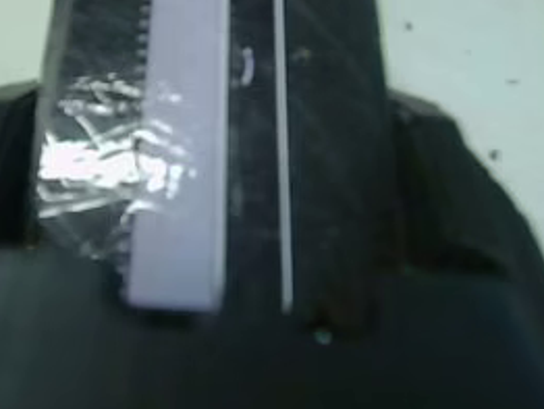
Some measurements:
- What's the depth of point 451,40 in this frame?
Options: 11 centimeters | 44 centimeters | 17 centimeters | 27 centimeters
- 17 centimeters
- I need the actual distance from point 451,40 to point 515,140, not the on-screen one.
Options: 2 centimeters | 3 centimeters
- 3 centimeters
- How far is point 530,142 away from point 418,92? In centimeters, please.
- 3 centimeters
- Need to know the nearer one: point 73,102 or point 520,177.
Options: point 73,102 | point 520,177
- point 73,102
- What's the range from the camera to point 418,92?
Options: 16 centimeters | 2 centimeters | 8 centimeters | 4 centimeters
- 16 centimeters
- What is the distance between the camera and point 497,65?
Options: 8 centimeters | 17 centimeters | 12 centimeters
- 17 centimeters
